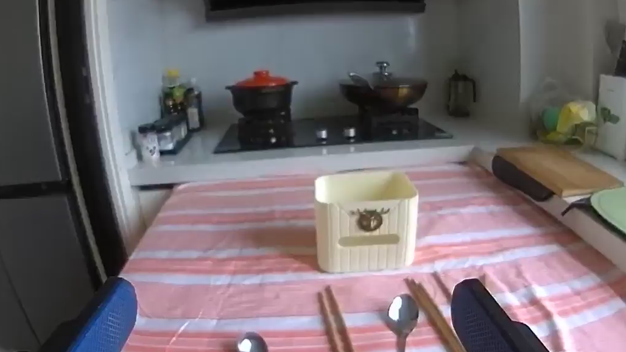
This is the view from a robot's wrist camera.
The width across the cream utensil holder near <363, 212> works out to 15 centimeters.
